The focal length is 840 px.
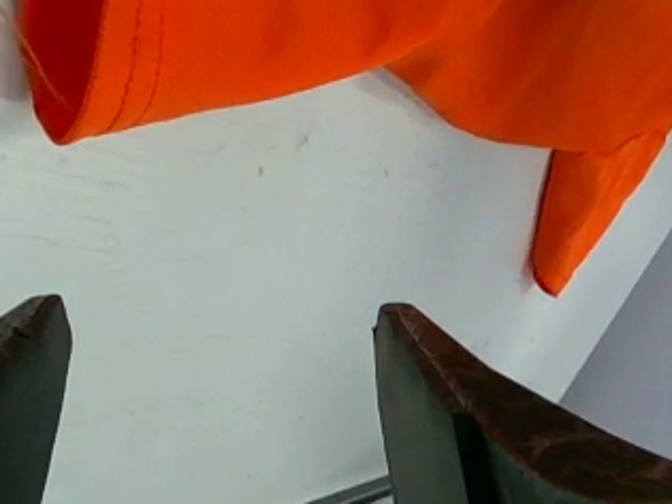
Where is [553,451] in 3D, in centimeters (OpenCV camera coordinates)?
(2.1, 1.9, 8.4)

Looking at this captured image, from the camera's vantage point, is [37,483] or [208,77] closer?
[37,483]

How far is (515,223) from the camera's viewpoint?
49.8cm

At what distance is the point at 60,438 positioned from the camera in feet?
0.913

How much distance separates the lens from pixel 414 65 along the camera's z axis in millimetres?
298

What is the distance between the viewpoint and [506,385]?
0.105m

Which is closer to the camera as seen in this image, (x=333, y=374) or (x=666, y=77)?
(x=333, y=374)

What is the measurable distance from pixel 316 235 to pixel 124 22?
16.7 cm

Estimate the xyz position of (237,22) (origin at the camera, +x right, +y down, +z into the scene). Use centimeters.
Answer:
(-2.4, -5.5, 19.9)

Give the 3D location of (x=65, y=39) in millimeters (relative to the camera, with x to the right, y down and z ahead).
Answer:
(-59, -46, 177)

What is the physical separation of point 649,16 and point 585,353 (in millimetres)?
462

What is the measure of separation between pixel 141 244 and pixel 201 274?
0.037 meters

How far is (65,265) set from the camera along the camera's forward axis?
23.5 centimetres

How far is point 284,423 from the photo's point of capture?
1.342 feet

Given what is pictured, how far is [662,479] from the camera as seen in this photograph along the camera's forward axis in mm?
74

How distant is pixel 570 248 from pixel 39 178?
15.39 inches

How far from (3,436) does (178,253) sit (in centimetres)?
16.4

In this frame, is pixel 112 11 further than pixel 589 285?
No

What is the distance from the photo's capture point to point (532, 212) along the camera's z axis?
51.1 cm

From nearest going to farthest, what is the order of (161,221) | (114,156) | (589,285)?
(114,156) < (161,221) < (589,285)

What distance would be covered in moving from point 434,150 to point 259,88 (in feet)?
0.551

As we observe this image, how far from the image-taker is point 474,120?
0.356 m

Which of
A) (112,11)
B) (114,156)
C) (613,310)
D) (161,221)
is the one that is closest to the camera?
(112,11)
